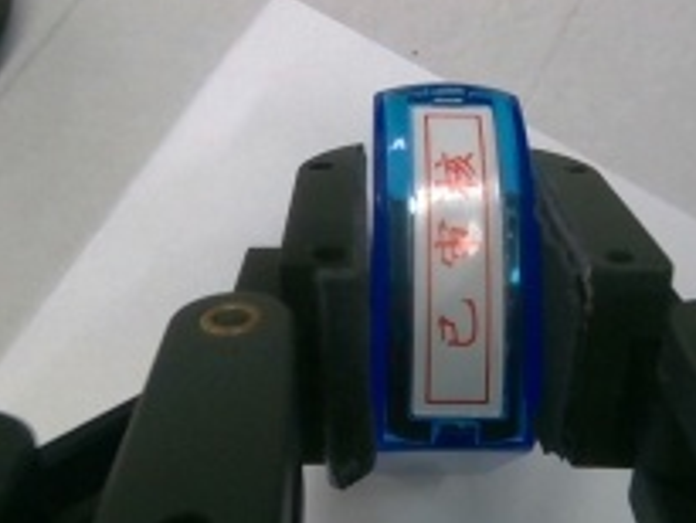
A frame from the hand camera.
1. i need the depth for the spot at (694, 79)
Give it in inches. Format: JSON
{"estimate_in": 6.3}
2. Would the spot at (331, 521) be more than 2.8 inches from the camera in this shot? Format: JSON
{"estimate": true}
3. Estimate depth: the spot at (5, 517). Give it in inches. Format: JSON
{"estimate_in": 2.2}
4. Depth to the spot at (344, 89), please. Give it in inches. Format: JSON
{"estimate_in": 6.0}
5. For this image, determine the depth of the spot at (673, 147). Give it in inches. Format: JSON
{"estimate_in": 6.1}
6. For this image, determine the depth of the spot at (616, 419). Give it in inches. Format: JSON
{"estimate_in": 3.4}
